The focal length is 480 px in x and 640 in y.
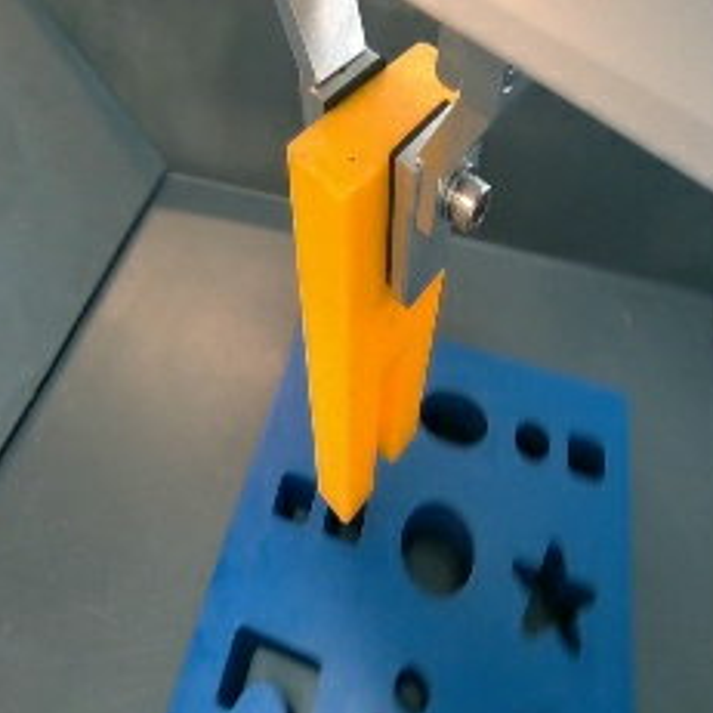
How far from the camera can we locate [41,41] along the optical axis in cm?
44.4

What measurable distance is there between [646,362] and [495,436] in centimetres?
16.8

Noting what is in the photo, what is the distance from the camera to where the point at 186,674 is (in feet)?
0.848

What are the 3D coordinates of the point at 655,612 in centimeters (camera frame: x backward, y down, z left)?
(-30.7, 12.3, -19.1)

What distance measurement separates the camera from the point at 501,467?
0.987ft

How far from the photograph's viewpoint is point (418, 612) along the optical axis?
0.876ft

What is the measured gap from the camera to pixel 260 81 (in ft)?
1.406

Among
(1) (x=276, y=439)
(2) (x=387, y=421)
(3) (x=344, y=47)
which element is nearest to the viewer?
(3) (x=344, y=47)

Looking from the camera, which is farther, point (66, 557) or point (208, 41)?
point (208, 41)

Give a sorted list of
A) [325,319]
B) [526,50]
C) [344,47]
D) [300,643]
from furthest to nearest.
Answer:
[300,643], [325,319], [344,47], [526,50]

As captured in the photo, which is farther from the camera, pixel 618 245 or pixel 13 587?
pixel 618 245

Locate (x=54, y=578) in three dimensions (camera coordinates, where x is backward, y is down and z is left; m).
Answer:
(-0.331, 0.115, 0.209)

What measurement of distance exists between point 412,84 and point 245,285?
13.12 inches

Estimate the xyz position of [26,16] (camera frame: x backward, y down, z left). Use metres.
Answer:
(-0.439, -0.238, 0.308)

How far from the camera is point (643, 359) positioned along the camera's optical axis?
38.7 cm

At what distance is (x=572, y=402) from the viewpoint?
12.50 inches

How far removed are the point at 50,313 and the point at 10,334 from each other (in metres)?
0.033

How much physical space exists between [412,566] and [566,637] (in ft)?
0.316

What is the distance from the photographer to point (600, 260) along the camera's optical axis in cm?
42.3

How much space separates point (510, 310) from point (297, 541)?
0.783 feet

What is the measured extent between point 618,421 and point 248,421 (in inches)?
10.36

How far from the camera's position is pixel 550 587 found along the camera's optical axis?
0.293 m
